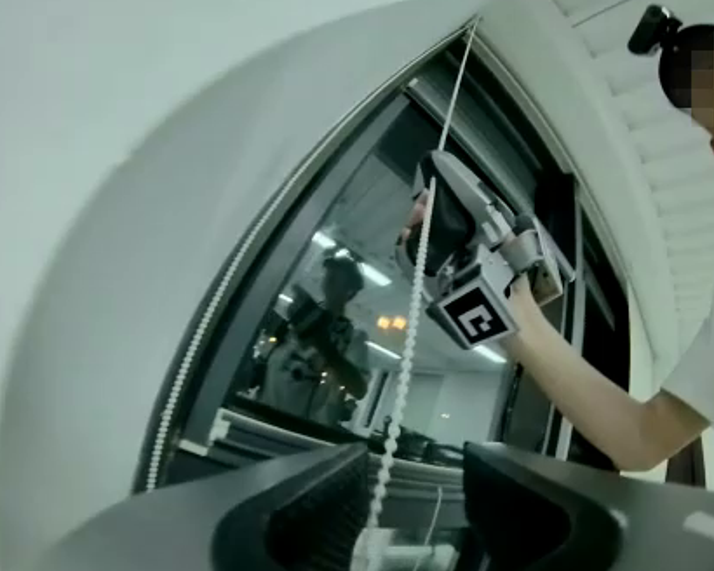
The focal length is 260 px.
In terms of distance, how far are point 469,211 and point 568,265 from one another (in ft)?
2.459

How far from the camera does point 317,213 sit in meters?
0.294

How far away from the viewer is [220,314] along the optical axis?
0.235 metres

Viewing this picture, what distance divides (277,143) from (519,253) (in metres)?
0.281

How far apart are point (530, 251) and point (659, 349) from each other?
3.062 meters

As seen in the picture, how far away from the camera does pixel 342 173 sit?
1.045ft

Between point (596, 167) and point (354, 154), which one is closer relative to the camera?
point (354, 154)

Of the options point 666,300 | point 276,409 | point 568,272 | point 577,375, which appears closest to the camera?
point 577,375

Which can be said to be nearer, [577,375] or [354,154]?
[577,375]

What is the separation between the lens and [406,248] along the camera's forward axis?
237mm

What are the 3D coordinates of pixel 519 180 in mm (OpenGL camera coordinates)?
(743, 531, -1067)

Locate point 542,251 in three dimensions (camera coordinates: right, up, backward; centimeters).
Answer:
(15.9, 3.5, -19.4)

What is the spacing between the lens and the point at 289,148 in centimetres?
29.6

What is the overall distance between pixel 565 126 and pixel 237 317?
1.353 metres

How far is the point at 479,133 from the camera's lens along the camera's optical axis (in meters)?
0.969

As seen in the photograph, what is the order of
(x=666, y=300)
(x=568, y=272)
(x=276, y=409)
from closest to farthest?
1. (x=276, y=409)
2. (x=568, y=272)
3. (x=666, y=300)

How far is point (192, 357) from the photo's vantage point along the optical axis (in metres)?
0.217

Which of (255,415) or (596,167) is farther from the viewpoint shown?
(596,167)

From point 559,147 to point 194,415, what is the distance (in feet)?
4.638

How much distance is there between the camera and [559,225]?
2.894 feet

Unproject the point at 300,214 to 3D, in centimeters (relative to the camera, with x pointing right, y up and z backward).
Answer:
(-6.1, 7.5, -28.7)

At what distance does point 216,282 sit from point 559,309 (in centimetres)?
85.5

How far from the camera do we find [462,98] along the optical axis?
0.933 metres
